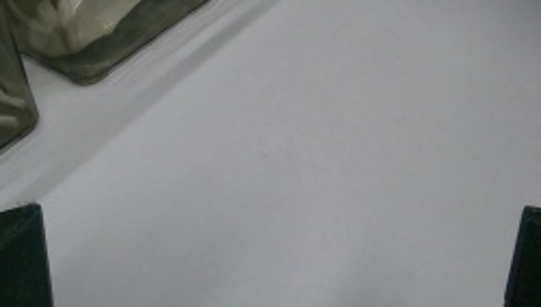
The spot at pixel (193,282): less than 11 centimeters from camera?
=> no
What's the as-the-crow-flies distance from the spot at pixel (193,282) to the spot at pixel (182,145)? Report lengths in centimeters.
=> The distance is about 6.6 centimeters.
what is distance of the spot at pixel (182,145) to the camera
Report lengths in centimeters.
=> Its depth is about 20.3 centimeters.
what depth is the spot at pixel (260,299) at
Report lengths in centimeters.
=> About 15.7 centimeters from the camera.
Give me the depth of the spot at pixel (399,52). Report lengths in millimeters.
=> Looks like 268 millimeters.
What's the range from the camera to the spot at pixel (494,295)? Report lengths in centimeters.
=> Close to 16.9 centimeters.
